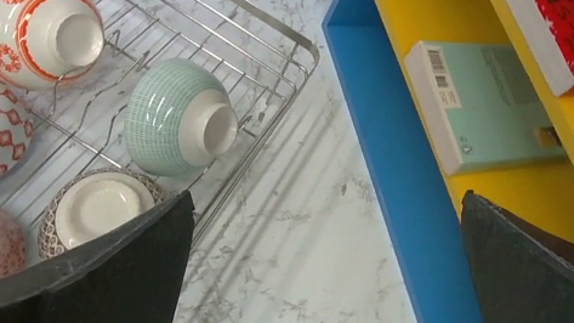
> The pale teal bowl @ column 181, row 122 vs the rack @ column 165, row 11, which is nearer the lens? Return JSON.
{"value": "pale teal bowl"}
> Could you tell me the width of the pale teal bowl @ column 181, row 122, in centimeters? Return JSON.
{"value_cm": 10.0}
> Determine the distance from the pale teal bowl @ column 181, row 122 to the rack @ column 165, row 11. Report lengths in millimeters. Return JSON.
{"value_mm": 251}
